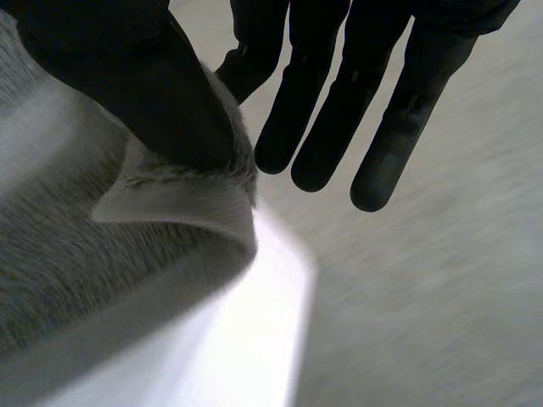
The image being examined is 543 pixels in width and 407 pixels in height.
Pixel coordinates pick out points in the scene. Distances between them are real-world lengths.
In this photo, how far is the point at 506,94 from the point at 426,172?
0.538 ft

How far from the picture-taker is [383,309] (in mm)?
707

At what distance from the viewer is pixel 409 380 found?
762mm

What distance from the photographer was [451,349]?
2.315 ft

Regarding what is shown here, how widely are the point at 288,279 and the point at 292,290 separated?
0.022 meters

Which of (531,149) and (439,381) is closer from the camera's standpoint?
(531,149)

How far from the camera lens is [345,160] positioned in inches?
23.98

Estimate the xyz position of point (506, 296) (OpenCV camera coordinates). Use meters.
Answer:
(0.457, 0.183, 0.634)

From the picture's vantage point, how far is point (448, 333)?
0.693m

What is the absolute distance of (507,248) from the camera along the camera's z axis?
1.971ft

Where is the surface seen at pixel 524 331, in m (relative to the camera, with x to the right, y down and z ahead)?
(0.505, 0.257, 0.652)

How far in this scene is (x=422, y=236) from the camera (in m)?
0.629

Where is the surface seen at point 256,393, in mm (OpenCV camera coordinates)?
(-13, 216, 372)

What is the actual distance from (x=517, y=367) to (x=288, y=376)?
56.9 cm

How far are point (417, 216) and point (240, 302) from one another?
372 mm

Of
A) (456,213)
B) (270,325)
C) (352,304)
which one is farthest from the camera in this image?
(352,304)

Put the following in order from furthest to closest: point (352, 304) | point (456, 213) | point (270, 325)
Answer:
point (352, 304) > point (456, 213) > point (270, 325)

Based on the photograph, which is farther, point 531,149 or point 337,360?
point 337,360

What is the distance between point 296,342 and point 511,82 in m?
0.511

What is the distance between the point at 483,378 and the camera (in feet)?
2.342

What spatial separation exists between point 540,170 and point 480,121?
0.428ft

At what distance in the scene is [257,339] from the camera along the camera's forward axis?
0.426m

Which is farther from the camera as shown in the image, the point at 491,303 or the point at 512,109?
the point at 491,303
